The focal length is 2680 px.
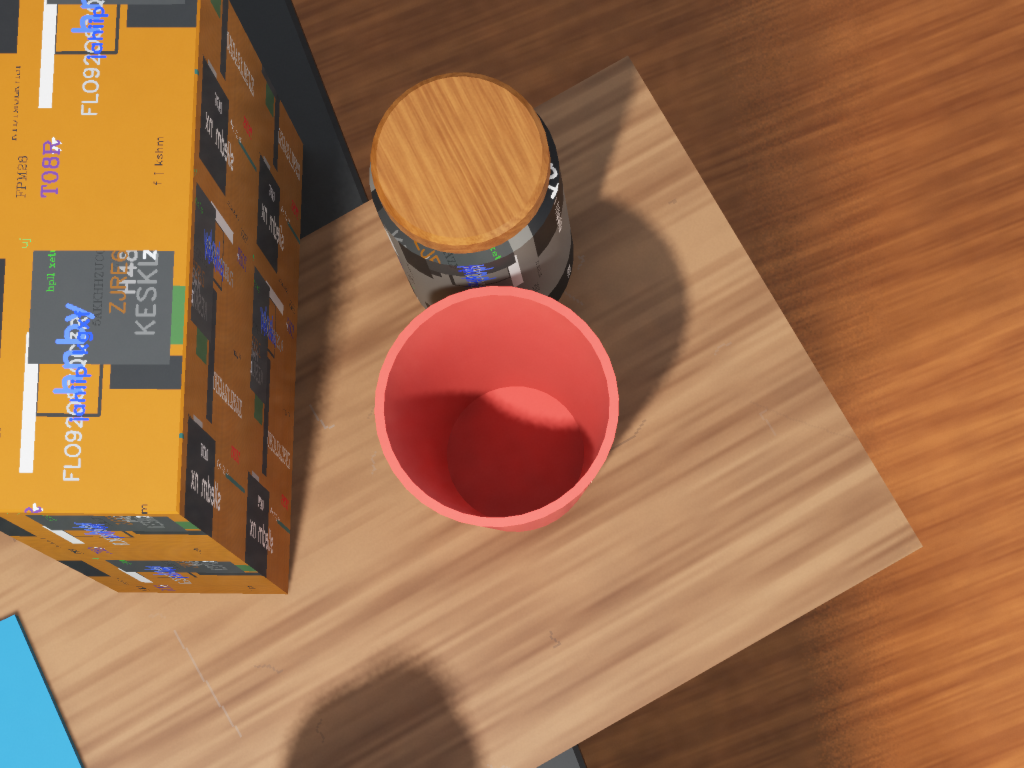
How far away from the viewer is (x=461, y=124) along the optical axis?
2.771 ft

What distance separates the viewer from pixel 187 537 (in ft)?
2.640

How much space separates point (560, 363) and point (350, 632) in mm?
127

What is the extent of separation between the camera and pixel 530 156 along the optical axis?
0.841 m

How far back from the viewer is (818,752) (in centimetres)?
162.1

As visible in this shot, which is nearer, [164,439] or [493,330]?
[164,439]

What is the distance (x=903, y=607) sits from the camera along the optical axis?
5.360 feet

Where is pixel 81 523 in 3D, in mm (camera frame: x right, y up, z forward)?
(-125, -40, 777)

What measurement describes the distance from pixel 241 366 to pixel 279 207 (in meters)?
0.095

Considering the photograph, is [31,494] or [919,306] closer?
[31,494]

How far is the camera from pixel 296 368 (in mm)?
976

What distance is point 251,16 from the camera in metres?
1.002

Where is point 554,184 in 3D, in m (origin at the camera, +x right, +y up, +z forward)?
(0.014, 0.064, 0.859)

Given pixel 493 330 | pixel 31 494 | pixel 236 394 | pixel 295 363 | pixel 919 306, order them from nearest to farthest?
pixel 31 494, pixel 236 394, pixel 493 330, pixel 295 363, pixel 919 306

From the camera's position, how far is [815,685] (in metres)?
1.628

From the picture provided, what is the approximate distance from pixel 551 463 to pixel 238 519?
0.484 ft

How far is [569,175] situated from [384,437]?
0.534 ft
